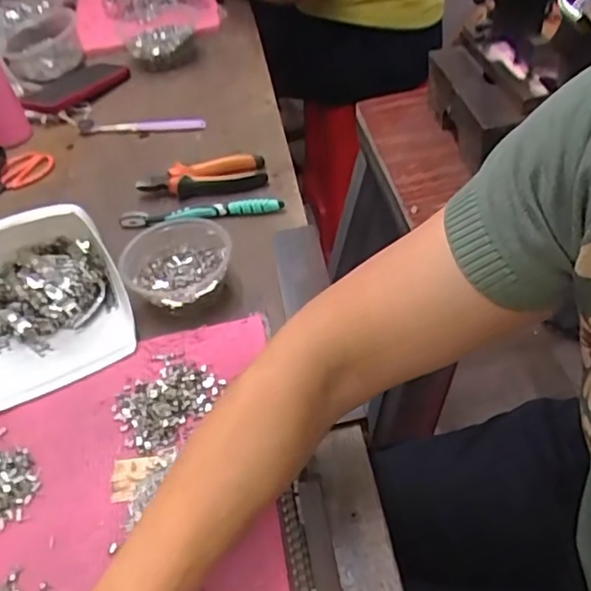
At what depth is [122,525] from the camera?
45.1 cm

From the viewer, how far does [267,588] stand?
406 mm

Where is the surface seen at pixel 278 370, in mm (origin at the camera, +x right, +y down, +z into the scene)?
(-11, 46, 379)

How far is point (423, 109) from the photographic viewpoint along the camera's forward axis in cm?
86.2

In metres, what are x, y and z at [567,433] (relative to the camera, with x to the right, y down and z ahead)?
(0.247, 0.125, 0.564)

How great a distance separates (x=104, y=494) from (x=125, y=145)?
1.804 ft

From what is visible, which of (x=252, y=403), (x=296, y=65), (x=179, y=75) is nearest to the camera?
(x=252, y=403)

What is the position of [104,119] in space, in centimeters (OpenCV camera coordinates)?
(-27.4, -25.2, 89.0)

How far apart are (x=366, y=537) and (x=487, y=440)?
21.3cm

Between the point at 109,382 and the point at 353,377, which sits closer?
the point at 353,377

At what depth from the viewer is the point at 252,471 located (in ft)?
1.198

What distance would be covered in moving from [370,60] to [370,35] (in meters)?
0.056

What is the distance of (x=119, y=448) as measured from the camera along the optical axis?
0.494 metres

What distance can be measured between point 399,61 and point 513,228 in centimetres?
123.3

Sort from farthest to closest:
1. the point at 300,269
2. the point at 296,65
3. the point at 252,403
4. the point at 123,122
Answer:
the point at 296,65, the point at 123,122, the point at 300,269, the point at 252,403

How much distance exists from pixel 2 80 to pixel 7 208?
209mm

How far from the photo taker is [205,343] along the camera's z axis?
1.839 feet

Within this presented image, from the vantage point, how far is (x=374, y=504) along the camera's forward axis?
453mm

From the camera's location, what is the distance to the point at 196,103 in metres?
0.894

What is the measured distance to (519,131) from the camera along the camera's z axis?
0.320 meters

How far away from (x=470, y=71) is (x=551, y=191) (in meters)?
0.545

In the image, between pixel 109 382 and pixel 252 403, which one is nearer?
pixel 252 403

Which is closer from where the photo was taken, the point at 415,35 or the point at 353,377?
the point at 353,377
